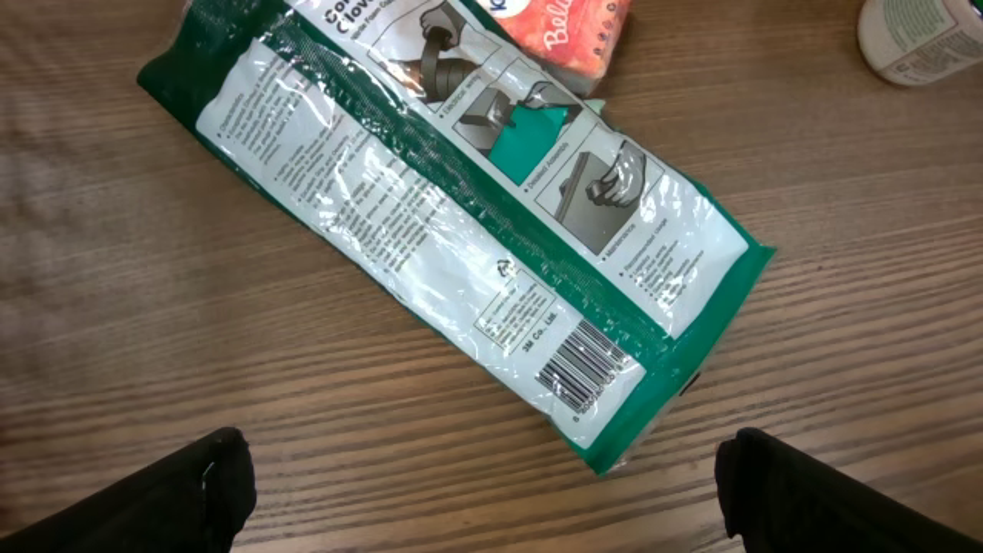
gap fingertips the green packet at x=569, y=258 (cm)	14.0
forward distance from the fingertips along the gripper's pointing direction to the barcode (cm)	11.9
the barcode lateral displacement from the fingertips (cm; positive means right)	+4.4
